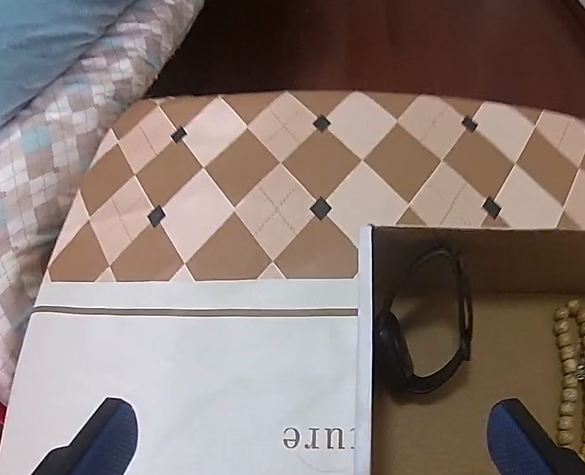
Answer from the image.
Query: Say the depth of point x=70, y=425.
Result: around 23.1 cm
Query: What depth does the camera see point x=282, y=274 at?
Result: around 27.1 cm
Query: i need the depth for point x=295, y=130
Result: around 33.7 cm
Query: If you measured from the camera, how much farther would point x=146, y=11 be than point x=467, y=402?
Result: around 28.3 cm
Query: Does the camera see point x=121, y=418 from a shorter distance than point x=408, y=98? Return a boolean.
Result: true
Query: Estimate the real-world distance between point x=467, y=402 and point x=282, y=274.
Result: around 13.7 cm
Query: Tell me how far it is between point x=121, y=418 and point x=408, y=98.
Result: around 33.0 cm
